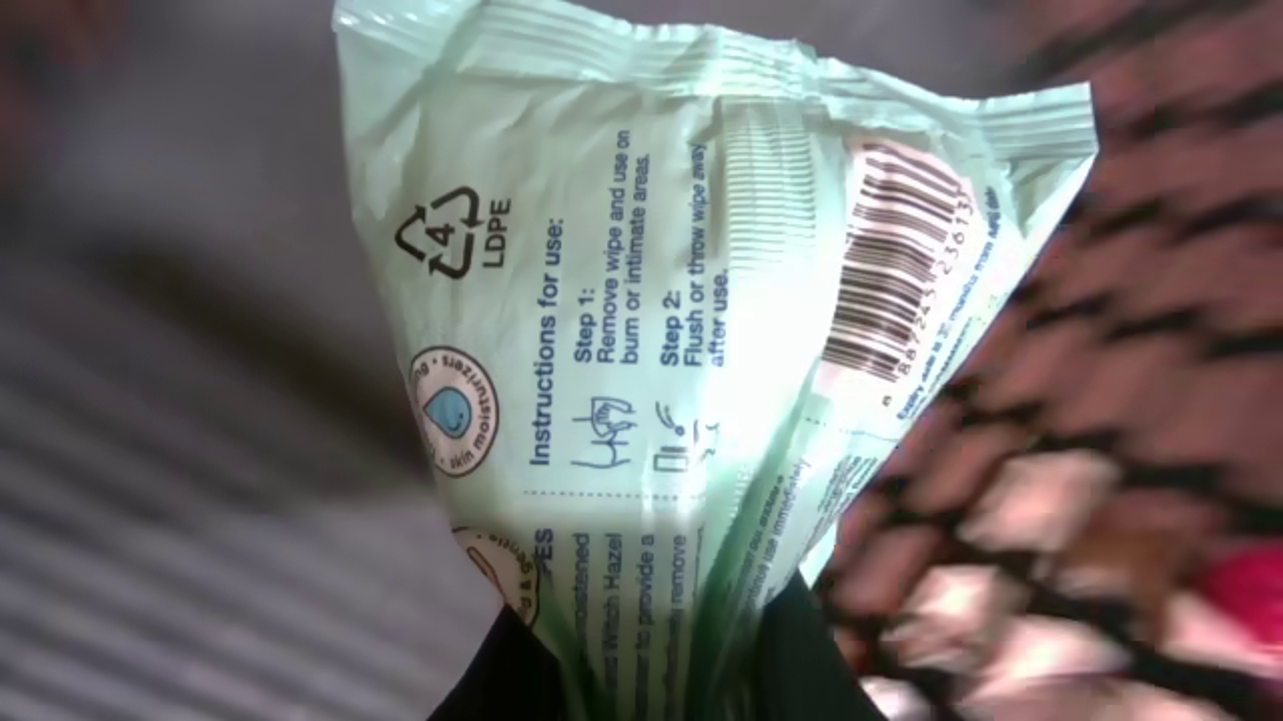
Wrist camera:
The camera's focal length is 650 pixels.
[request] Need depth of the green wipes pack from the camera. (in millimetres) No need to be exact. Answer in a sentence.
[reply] The green wipes pack has a depth from the camera of 79mm.
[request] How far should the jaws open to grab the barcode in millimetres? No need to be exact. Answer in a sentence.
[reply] The estimated width of the barcode is 13mm.
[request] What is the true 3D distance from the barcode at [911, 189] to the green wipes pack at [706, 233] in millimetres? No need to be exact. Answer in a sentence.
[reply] The segment joining the barcode at [911, 189] and the green wipes pack at [706, 233] has a length of 30mm.
